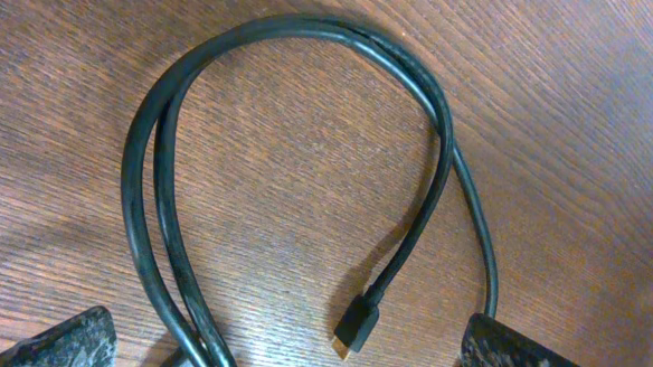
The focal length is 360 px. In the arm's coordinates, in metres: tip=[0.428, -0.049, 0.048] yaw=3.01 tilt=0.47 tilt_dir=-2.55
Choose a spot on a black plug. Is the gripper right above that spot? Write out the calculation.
Black plug: at (360, 317)
Where the gripper would land: (243, 263)
Error right in the picture ≈ 0.052 m
Error up in the picture ≈ -0.028 m
Picture right, in the arm's axes = (cos(yaw), sin(yaw)) = (cos(3.01), sin(3.01)) = (-0.991, 0.131)
Picture up, in the arm's axes = (-sin(yaw), cos(yaw)) = (-0.131, -0.991)
Move = error right · picture right + error up · picture up = 0.052 · (-0.991, 0.131) + (-0.028) · (-0.131, -0.991) = (-0.048, 0.035) m
New position = tip + move = (0.428, -0.049) + (-0.048, 0.035) = (0.380, -0.014) m
Distance to move = √((-0.048)² + 0.035²) = 0.059 m
Lined up (within 0.02 m)? 0.059 ≥ 0.02, so no
